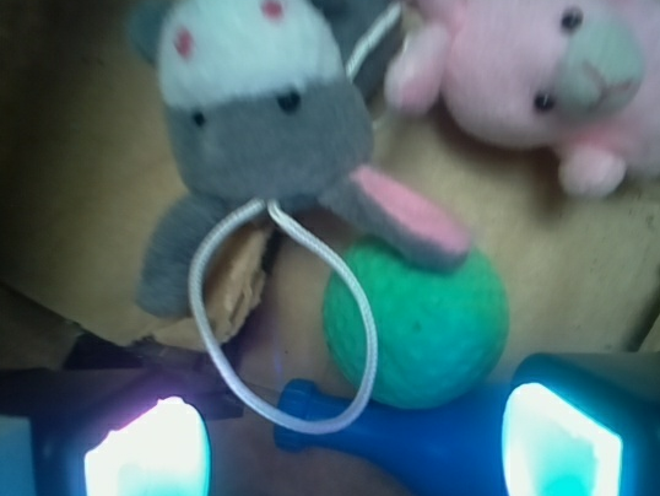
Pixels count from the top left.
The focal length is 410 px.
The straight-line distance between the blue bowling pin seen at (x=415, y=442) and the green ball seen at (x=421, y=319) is 1.3 inches.
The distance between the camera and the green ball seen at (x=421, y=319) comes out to 2.8 inches.
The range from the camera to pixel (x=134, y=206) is 4.5 inches.
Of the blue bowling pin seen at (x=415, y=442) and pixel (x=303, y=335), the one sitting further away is pixel (x=303, y=335).
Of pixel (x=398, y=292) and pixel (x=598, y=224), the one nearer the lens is pixel (x=398, y=292).
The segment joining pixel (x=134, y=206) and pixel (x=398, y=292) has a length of 3.2 inches.
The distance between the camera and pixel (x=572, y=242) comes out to 4.2 inches.
